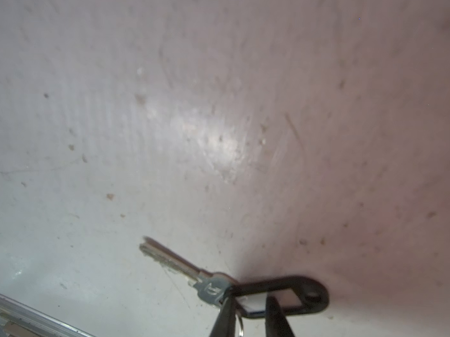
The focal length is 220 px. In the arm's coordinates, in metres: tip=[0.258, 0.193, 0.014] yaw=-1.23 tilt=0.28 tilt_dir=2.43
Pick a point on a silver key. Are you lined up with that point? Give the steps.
Silver key: at (211, 284)
Going straight down, the gripper lands at: (252, 301)
Gap right in the image ≈ -0.020 m
Gap up in the image ≈ 0.003 m
Image right, in the arm's axes = (cos(yaw), sin(yaw)) = (cos(-1.23), sin(-1.23)) = (0.334, -0.942)
Image up, in the arm's axes = (-sin(yaw), cos(yaw)) = (0.942, 0.334)
Move = gap right × image right + gap up × image up = -0.020 × (0.334, -0.942) + 0.003 × (0.942, 0.334) = (-0.004, 0.020) m
Target = tip + move = (0.258, 0.193) + (-0.004, 0.020) = (0.254, 0.213) m
Length of the move = √((-0.004)² + 0.020²) = 0.02040 m
Lined up (within 0.02 m)? 0.02040 ≥ 0.02, so no
